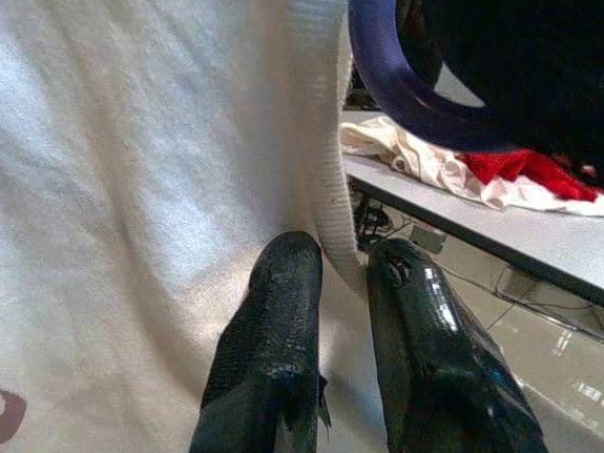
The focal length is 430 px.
[request] Which is nearest the camera out of the spot at pixel 230,76 and the spot at pixel 46,417? Reply in plain English.
[reply] In this photo, of the spot at pixel 230,76 and the spot at pixel 46,417, the one closer to the camera is the spot at pixel 230,76.
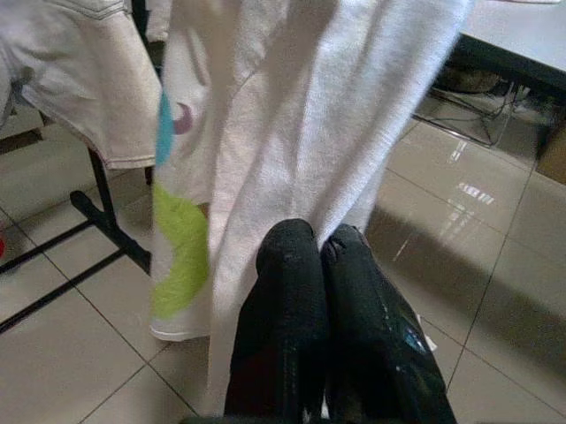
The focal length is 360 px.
[request] Which is nearest the camera out of the spot at pixel 256,132 and the spot at pixel 117,251? Reply in plain English.
[reply] In this photo, of the spot at pixel 256,132 and the spot at pixel 117,251, the one closer to the camera is the spot at pixel 256,132.
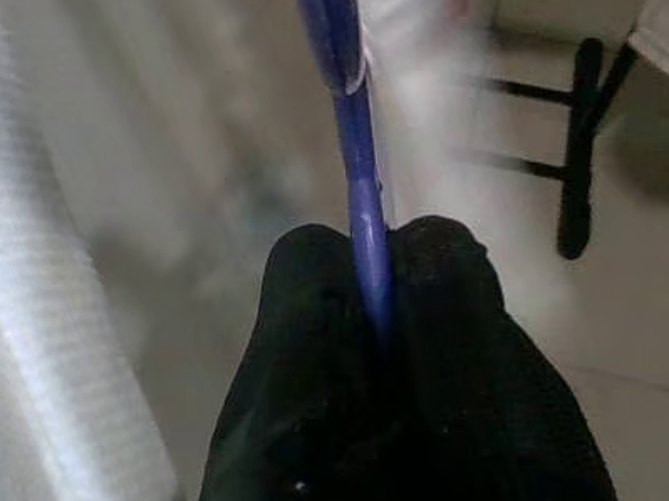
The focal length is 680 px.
[request] Which is nearest the camera out of the spot at pixel 643,372 and the spot at pixel 324,359? Reply in plain English.
[reply] In this photo, of the spot at pixel 643,372 and the spot at pixel 324,359, the one closer to the camera is the spot at pixel 324,359.
